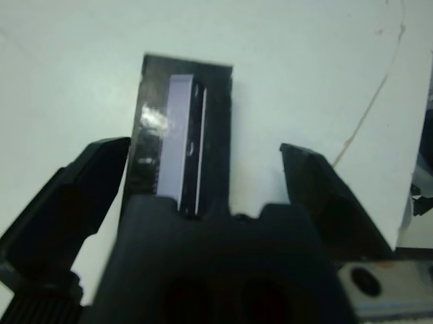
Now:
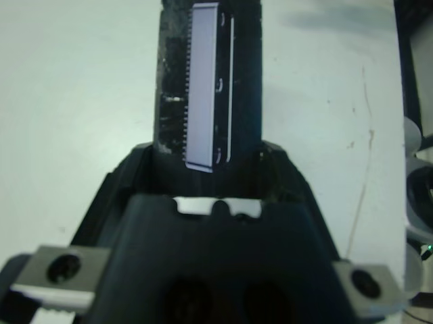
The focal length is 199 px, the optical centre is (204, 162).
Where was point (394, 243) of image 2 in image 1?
[409, 141]
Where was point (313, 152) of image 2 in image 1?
[338, 26]
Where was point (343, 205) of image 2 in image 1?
[360, 88]
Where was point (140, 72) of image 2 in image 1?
out of view
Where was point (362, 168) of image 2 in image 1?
[389, 58]
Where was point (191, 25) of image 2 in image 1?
moved
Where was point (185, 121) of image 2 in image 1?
moved
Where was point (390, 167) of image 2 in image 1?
[417, 66]
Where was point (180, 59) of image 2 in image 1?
moved
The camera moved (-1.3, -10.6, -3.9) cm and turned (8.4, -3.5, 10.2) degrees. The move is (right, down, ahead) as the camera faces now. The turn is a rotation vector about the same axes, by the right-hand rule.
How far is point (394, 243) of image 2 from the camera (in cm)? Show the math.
Same point in image 1: (409, 141)
Lens distortion: too large to triangulate
Depth ≈ 19.3 cm
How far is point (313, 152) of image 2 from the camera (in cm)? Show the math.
Same point in image 1: (338, 26)
Lens distortion: small
Without the rotation = (338, 26) rotated by (-8.4, 3.5, -10.2) degrees = (320, 40)
Shift in y = 40 − 152 = -112 px
Pixels from centre = 40 − 162 = -122 px
Depth = (focal length × move down − pixels from centre × move ahead) ÷ shift = (199 × (-10.6) − (-122) × (-3.9)) ÷ (-112) = (-2109.4 − 475.8) ÷ (-112) = -2585.2 ÷ (-112) = 23.1 cm
